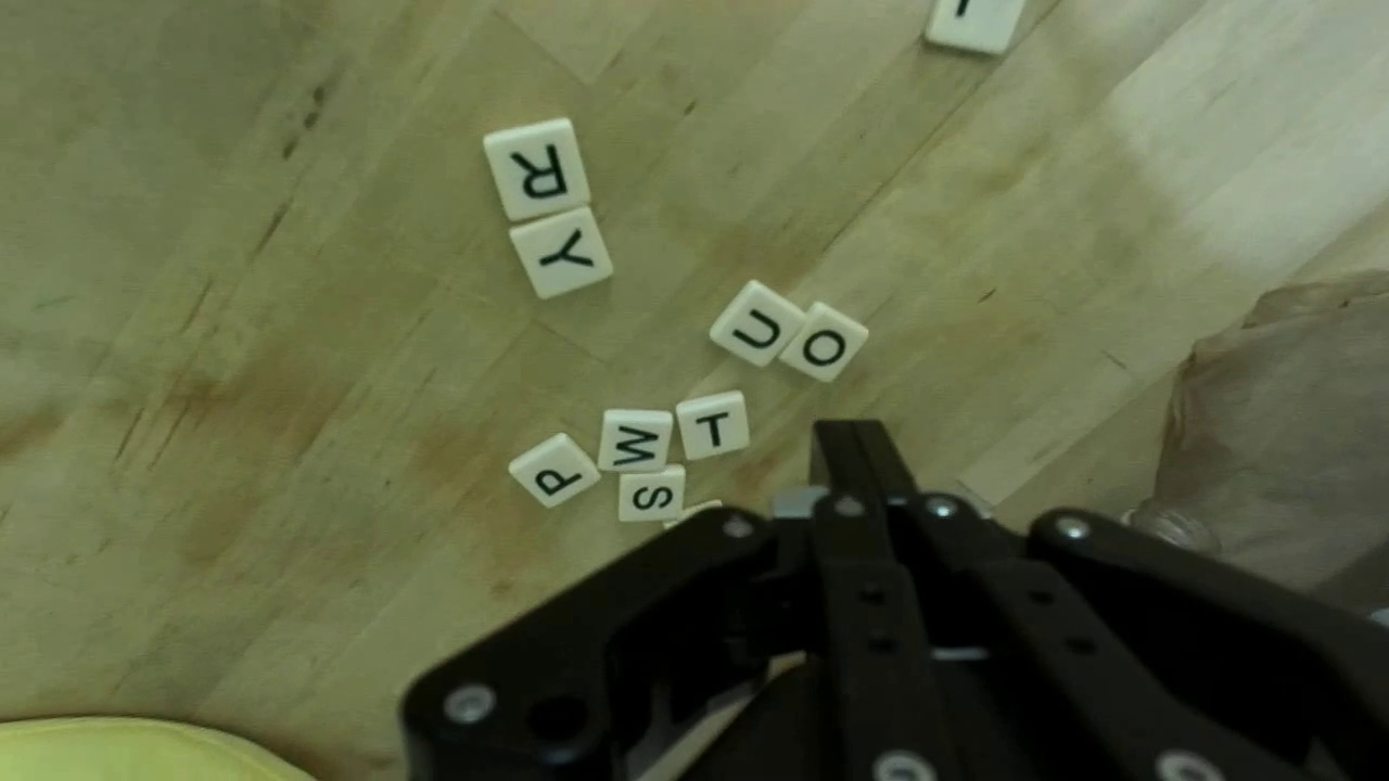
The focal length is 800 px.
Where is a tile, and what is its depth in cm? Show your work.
Pixel: (561, 251)
Edge pixels: (523, 265), (601, 239)
Span in pixels = √((601 - 523)² + (265 - 239)²) = 82 px
True span ≈ 1.9 cm
Distance from the camera = focal length × true span / span in pixels = 800 × 1.9 / 82 = 18.5 cm
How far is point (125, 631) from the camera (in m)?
0.23
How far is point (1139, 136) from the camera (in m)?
0.20
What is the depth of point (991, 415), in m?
0.24
